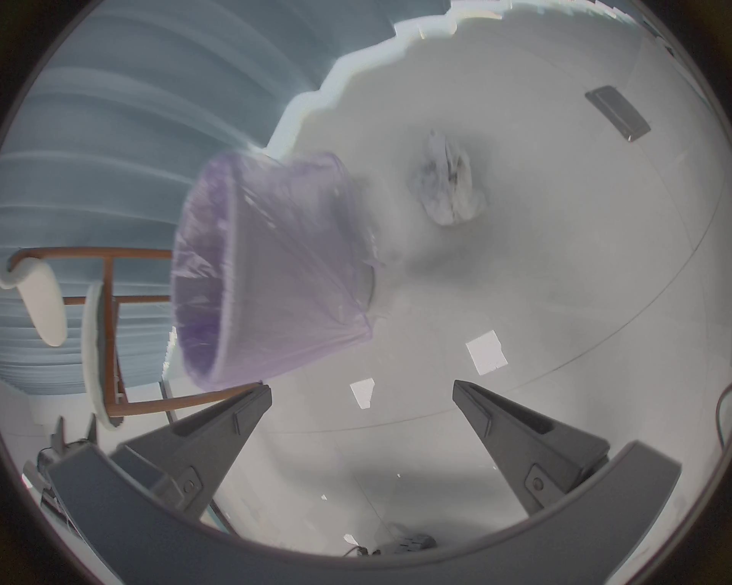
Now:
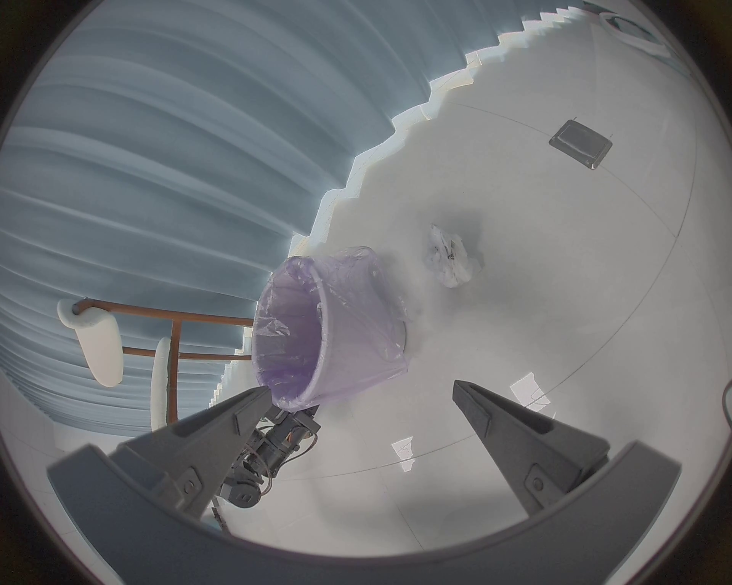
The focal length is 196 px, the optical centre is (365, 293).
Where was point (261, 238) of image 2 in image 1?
[208, 153]
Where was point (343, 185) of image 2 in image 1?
[317, 87]
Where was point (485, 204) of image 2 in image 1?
[503, 132]
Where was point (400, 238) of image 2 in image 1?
[381, 156]
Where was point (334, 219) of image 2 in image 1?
[300, 131]
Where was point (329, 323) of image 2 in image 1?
[237, 258]
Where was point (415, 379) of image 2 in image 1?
[379, 339]
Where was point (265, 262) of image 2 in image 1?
hidden
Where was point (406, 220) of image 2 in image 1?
[393, 134]
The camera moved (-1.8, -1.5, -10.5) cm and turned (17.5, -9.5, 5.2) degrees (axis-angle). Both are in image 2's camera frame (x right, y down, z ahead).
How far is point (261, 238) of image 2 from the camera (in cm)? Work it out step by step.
Same point in image 1: (208, 153)
Lens distortion: too large to triangulate
Depth by eye ≈ 67.5 cm
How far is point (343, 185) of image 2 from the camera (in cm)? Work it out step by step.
Same point in image 1: (317, 87)
Lens distortion: too large to triangulate
Depth by eye ≈ 61.4 cm
